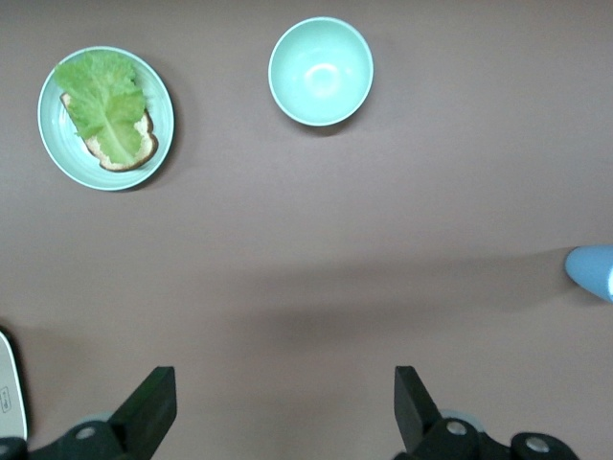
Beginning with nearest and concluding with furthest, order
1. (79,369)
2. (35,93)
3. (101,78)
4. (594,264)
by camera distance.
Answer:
(594,264) → (101,78) → (35,93) → (79,369)

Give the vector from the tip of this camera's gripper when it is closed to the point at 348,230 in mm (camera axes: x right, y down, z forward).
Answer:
(68, -68, 393)

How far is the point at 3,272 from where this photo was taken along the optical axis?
59.5 cm

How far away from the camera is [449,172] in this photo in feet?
1.767

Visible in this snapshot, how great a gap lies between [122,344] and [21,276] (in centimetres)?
19.5

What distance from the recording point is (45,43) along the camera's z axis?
54.8 centimetres

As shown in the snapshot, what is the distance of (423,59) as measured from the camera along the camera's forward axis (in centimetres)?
52.2

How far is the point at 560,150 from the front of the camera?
1.728 ft

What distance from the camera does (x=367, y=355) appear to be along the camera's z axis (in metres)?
0.579

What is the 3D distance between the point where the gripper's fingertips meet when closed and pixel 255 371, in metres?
0.463

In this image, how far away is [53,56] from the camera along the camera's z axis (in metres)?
0.549

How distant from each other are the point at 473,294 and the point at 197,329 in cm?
43.1

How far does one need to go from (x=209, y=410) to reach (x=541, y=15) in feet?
2.525

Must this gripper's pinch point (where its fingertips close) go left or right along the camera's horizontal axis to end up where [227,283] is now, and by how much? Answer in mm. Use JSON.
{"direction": "left", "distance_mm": 117}

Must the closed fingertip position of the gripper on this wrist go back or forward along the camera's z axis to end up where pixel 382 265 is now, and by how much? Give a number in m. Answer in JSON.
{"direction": "forward", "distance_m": 0.397}

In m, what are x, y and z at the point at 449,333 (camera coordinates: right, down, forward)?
(0.215, 0.152, 0.568)

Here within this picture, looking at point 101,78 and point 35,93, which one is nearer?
point 101,78

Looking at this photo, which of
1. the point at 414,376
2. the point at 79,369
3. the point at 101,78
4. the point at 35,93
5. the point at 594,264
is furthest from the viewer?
the point at 79,369

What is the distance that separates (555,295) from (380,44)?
45.0cm

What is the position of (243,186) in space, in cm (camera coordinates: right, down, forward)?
(-9.9, -7.2, 55.7)

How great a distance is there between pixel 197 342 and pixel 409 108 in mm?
482

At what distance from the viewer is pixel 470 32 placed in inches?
20.21

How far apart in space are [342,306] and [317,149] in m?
0.239

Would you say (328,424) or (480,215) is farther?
(328,424)

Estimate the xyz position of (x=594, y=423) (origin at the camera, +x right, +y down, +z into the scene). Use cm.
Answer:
(44.2, 29.3, 57.3)

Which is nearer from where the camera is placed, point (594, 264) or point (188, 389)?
point (594, 264)

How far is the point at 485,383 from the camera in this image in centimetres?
57.5
